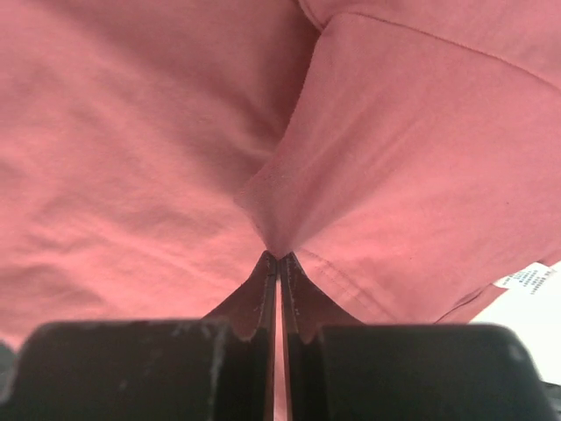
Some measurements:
What depth does the camera see the white label at x=526, y=276 at? (in centimeters) 23.9 centimetres
The surface at x=231, y=124 or the surface at x=550, y=149: which one is nearer the camera? the surface at x=231, y=124
depth from camera for the surface at x=131, y=239
(in centimeters) 18.6 centimetres
Report the depth value at the surface at x=451, y=291. (in centimeters) 24.0 centimetres
